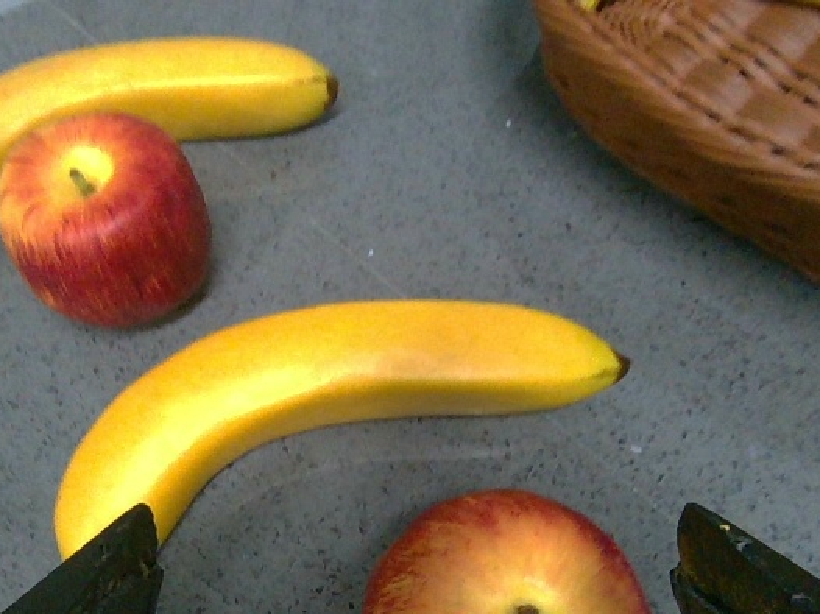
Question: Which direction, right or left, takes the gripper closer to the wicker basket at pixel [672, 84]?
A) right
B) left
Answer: A) right

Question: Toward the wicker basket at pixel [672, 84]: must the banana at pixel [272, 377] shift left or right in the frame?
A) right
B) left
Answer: A) right

